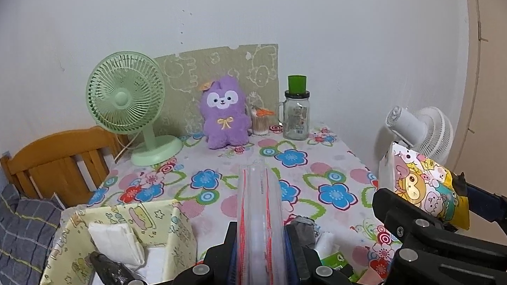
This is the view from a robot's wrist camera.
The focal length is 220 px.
Query: If the purple plush and the green desk fan exchange spots in this image, where does the purple plush sit relative to the green desk fan, left or right? Format: JSON
Result: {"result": "left"}
Query: If this photo were flipped horizontally, left to right, would the green desk fan be on the left or right side of the purple plush? Format: JSON
Result: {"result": "right"}
Query: If fog creeps into the image from the top edge, which of the green lid or the purple plush is swallowed first? Format: JSON
Result: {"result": "the green lid"}
Query: If the green desk fan and the purple plush were slid sideways until both sat on one line of sight from the camera, which would block the view of the other, the purple plush or the green desk fan? Format: JSON
Result: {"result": "the green desk fan"}
Query: Reading the picture as a north-up map, is the green lid further north than the purple plush? Format: JSON
Result: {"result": "yes"}
